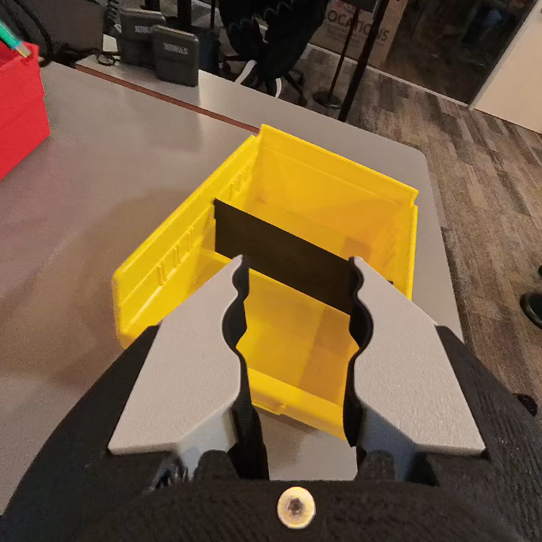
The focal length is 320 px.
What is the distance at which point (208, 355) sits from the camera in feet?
0.276

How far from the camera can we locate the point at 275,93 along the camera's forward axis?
7.692 ft

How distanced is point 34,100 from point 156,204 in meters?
0.178

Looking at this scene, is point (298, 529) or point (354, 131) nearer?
point (298, 529)

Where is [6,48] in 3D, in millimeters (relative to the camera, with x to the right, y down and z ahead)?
(-297, -252, 407)

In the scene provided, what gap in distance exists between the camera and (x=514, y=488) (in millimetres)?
50

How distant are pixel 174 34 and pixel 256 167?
33.1cm

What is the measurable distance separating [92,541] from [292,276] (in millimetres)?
318

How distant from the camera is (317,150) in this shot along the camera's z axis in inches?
15.61

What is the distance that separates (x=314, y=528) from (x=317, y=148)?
0.402m

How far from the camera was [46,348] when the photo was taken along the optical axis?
0.939 feet

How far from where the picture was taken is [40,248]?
1.150ft

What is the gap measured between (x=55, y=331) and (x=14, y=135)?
24.8 cm

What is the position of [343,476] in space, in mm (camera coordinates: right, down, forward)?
(63, 175, 258)

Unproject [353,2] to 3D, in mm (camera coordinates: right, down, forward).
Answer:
(376, -1186, 1441)

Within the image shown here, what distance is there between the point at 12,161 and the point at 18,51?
0.114 metres

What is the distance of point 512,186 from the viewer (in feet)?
7.953

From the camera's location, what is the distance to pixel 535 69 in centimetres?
310.1

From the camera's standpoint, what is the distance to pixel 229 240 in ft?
1.176
